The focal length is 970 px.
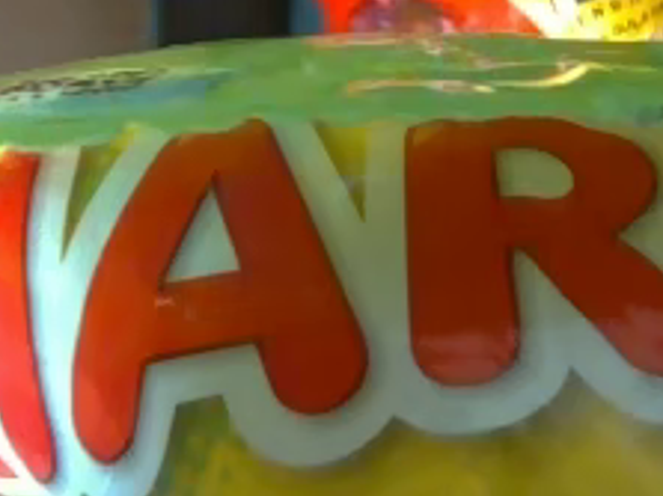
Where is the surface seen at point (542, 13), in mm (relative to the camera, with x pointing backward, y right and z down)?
(-241, 54, -60)

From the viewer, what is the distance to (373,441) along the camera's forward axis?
62 millimetres

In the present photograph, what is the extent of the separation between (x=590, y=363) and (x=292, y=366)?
0.019 m

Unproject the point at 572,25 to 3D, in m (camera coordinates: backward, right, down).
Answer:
(-0.236, 0.061, -0.056)

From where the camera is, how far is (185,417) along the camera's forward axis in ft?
0.214

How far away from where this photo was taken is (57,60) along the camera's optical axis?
36.2 cm

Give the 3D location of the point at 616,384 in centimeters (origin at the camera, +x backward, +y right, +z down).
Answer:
(-5.9, 1.8, 0.9)

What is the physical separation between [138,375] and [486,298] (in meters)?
0.023

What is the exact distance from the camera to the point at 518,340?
0.060m

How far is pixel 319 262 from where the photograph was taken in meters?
0.063

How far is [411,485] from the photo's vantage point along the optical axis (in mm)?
61

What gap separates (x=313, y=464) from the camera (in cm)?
6.3

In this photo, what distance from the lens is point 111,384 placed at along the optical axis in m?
0.067

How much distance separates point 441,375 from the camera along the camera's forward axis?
6.1cm
